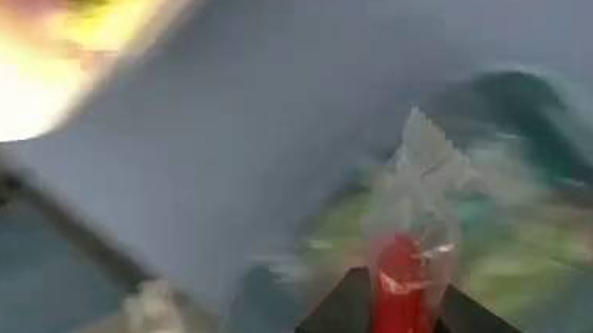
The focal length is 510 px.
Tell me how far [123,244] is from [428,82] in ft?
0.521

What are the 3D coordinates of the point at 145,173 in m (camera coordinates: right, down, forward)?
(-0.066, 0.004, 0.234)

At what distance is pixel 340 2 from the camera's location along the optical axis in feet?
0.657

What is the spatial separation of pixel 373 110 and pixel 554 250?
0.089 metres

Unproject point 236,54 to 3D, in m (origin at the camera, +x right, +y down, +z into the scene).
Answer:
(-0.023, -0.045, 0.212)

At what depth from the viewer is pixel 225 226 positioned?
0.238 meters

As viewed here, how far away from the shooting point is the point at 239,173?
228 millimetres

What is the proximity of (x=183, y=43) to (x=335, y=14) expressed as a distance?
6.2cm

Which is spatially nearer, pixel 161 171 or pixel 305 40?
pixel 305 40

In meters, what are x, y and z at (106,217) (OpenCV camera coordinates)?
(-0.087, 0.024, 0.245)

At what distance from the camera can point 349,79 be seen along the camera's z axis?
0.686 feet

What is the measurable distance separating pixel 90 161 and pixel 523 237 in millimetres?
183

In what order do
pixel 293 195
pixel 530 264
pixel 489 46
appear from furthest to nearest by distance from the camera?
pixel 293 195 → pixel 489 46 → pixel 530 264

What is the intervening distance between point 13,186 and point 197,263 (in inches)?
3.51

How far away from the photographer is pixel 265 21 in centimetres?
20.6

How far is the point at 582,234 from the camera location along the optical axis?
169 mm

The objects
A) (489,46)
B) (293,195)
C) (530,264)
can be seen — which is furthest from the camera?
(293,195)

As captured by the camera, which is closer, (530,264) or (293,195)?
(530,264)

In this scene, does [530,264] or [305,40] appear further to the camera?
[305,40]

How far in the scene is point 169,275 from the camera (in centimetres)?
25.2

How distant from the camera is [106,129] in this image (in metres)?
0.229

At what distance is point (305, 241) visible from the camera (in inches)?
9.21

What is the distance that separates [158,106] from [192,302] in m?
0.097
